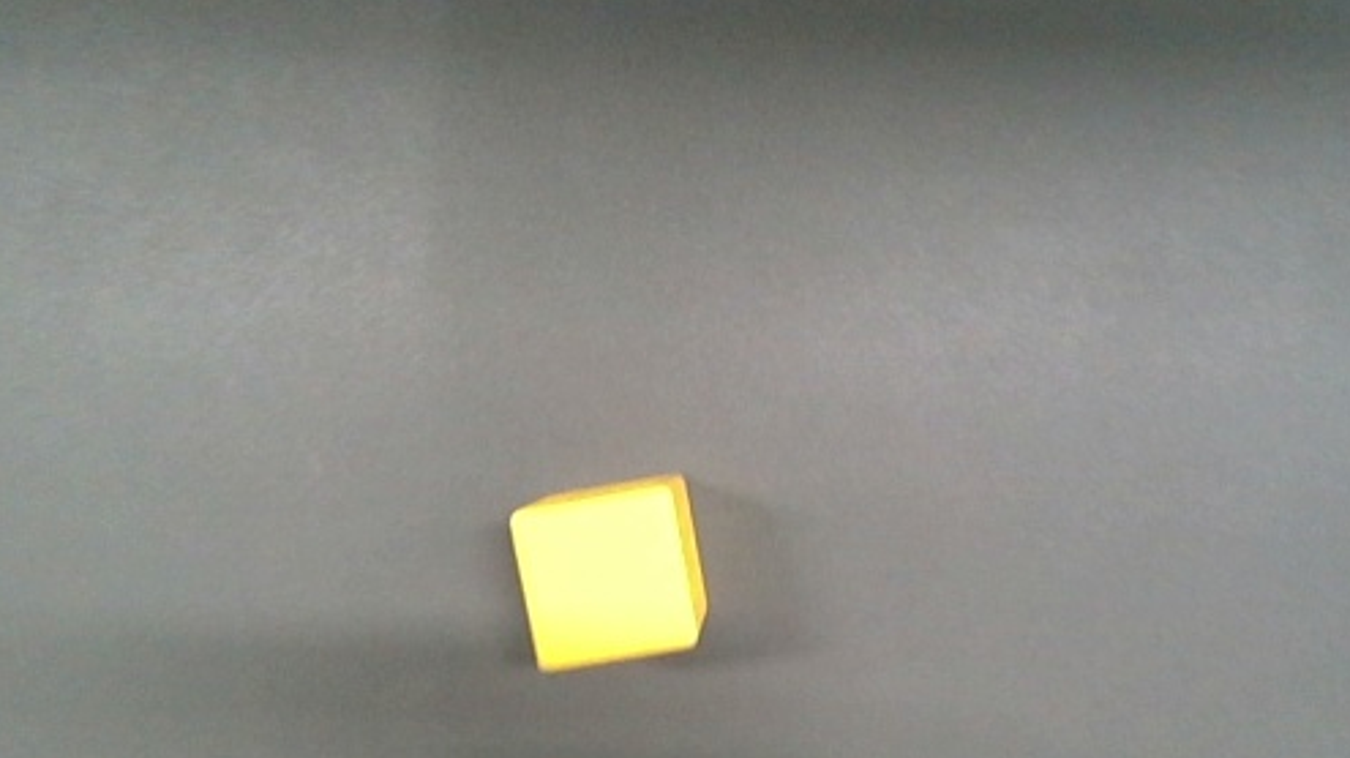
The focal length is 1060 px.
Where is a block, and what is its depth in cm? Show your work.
Pixel: (612, 579)
Edge pixels: (524, 589), (696, 559)
Span in pixels = sqrt((696 - 524)**2 + (589 - 559)**2) = 175 px
Physical span ~ 5.2 cm
Depth = focal length * physical span / span in pixels = 1060 * 5.2 / 175 = 31.5 cm
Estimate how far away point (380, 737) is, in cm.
38.1
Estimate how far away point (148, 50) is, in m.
0.36
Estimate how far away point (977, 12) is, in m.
0.35
